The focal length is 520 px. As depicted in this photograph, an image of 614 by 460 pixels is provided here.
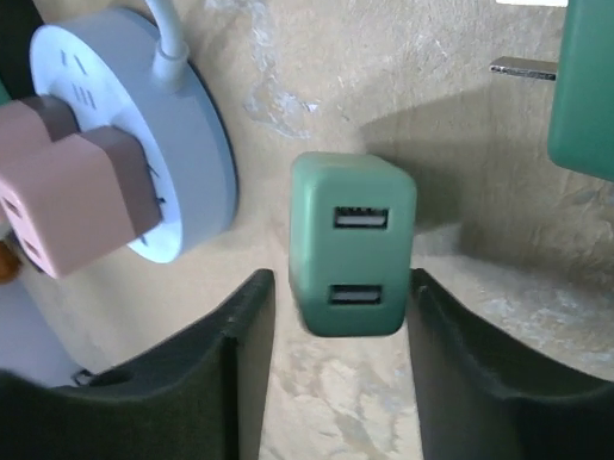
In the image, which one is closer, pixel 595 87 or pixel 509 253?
pixel 595 87

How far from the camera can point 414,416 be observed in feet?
0.690

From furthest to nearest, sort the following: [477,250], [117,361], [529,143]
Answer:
[117,361], [477,250], [529,143]

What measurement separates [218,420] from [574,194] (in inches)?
3.57

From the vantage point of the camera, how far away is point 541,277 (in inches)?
5.21

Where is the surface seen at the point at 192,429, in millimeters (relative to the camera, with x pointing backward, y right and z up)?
(-64, -14, -24)

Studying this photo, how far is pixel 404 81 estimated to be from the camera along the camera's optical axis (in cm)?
13.4

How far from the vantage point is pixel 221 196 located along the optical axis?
0.212 meters

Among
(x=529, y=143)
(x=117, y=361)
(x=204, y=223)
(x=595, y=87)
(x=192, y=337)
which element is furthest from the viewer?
(x=117, y=361)

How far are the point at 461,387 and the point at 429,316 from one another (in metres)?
0.033

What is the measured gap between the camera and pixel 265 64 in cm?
17.0

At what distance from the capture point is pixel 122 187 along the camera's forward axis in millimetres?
195

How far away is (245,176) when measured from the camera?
211 mm

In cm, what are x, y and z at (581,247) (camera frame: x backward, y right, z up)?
(-12.0, 6.6, -0.4)

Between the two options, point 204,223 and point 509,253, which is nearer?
point 509,253

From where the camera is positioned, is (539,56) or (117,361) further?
(117,361)

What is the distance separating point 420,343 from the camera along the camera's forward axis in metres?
0.105

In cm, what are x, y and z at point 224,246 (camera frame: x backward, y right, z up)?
(-25.5, -3.9, -0.8)

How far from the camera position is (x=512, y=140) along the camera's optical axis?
0.119 metres

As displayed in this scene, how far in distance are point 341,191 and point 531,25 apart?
0.174 ft

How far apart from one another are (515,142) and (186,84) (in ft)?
0.406

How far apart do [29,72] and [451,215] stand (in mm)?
235

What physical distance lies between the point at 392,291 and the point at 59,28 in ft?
0.529
